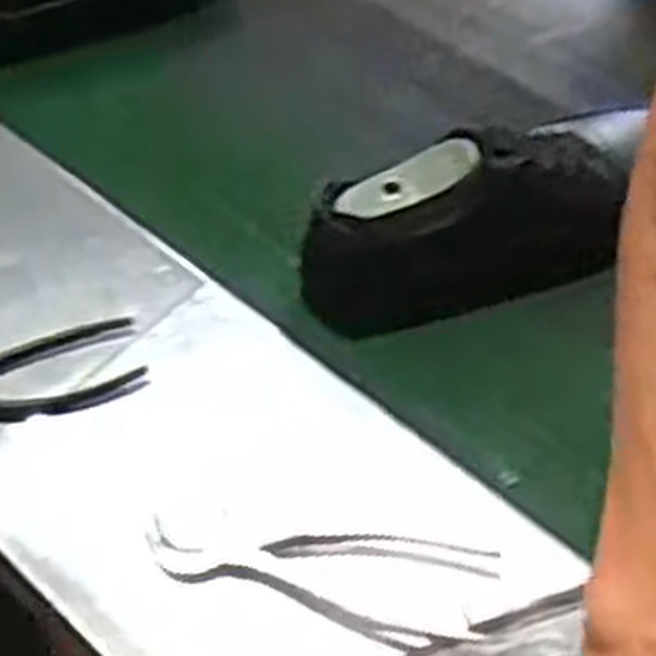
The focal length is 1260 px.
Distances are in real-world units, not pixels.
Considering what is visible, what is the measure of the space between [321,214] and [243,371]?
4.37 inches

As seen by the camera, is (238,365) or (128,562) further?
(238,365)

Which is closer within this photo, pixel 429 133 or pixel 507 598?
pixel 507 598

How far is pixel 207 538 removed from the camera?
0.72 metres

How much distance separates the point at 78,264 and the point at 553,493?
1.110 ft

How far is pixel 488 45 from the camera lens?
103.7cm

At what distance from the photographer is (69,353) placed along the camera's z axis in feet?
2.62

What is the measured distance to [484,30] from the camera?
1044 mm

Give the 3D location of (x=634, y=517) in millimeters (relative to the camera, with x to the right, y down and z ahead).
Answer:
(103, 63, 446)

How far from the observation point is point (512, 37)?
3.426 ft

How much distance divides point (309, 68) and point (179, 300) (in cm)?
26.8

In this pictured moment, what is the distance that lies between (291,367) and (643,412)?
371mm

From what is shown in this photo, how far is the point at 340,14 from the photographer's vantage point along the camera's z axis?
3.367 feet

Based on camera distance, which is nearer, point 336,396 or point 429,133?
point 336,396

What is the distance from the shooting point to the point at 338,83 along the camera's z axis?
0.99m

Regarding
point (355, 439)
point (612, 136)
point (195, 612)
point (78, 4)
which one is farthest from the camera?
point (78, 4)

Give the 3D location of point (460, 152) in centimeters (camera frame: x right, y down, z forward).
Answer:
(8.4, -11.2, 80.7)

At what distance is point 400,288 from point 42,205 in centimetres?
26.1

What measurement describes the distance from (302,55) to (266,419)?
0.35 meters

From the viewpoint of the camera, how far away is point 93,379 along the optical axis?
785mm

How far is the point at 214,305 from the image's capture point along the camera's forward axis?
82.3cm

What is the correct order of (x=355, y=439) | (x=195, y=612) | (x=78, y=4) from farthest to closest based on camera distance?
(x=78, y=4) > (x=355, y=439) > (x=195, y=612)

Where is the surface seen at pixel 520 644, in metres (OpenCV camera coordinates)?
(0.094, 0.155, 0.648)
